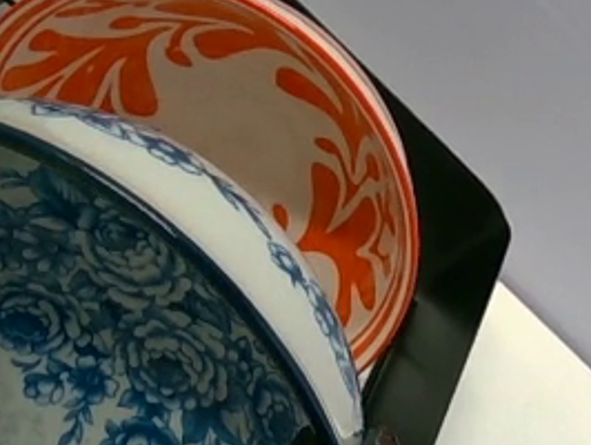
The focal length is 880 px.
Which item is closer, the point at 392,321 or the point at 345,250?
the point at 392,321

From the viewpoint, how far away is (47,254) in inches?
6.92

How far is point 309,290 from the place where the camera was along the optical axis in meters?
0.142

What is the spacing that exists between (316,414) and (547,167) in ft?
0.801

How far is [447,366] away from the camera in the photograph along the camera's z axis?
0.248 m

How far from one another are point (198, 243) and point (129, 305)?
61 mm

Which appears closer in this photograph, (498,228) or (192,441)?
(192,441)

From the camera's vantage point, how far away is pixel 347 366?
14.1 cm

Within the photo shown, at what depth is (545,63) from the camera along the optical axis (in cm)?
32.0

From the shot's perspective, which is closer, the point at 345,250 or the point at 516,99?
the point at 345,250

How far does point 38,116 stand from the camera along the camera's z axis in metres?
0.129

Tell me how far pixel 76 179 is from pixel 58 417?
0.084 meters

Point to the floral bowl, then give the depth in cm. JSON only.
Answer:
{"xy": [232, 101], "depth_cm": 24.1}

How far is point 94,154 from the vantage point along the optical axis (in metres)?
0.127

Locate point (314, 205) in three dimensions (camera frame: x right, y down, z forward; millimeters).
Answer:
(6, -4, 246)

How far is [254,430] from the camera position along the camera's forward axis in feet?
0.582

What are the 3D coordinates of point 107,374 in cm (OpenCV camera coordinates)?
(-4.0, 3.3, 18.9)

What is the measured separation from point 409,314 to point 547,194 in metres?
0.089
